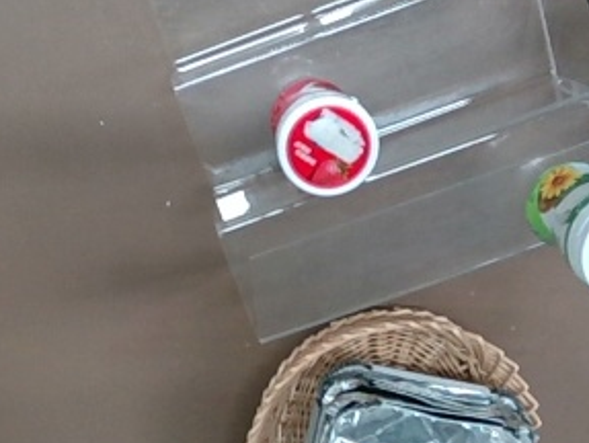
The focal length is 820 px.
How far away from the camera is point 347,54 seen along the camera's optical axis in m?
0.57

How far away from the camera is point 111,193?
59.4 cm

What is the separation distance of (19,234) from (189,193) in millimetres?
130

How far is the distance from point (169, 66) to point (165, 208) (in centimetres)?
10.5

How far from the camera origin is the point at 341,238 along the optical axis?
528 mm

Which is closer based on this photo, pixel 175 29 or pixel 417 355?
pixel 175 29

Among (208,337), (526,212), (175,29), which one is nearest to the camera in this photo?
(526,212)

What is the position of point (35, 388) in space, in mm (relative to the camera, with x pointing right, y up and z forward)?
(-204, -132, 632)

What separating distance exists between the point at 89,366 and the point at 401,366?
24.2cm

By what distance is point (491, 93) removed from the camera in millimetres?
597

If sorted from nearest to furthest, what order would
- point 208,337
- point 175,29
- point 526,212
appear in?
1. point 526,212
2. point 175,29
3. point 208,337

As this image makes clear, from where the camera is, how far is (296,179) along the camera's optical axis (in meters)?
0.43

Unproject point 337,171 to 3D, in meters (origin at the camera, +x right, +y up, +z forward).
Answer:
(0.022, 0.026, 0.429)

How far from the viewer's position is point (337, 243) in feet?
1.73

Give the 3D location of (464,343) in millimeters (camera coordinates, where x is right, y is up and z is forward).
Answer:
(129, -93, 624)

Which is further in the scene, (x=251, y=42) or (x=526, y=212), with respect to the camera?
(x=251, y=42)

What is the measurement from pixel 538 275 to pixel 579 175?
0.23 meters

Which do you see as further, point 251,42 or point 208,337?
point 208,337

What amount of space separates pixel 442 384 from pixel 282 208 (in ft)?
0.56

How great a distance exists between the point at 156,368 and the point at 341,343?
0.15 metres

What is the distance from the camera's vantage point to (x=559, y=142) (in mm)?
544

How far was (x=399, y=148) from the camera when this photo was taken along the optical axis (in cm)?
59.8

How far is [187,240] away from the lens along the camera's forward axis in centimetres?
61.3
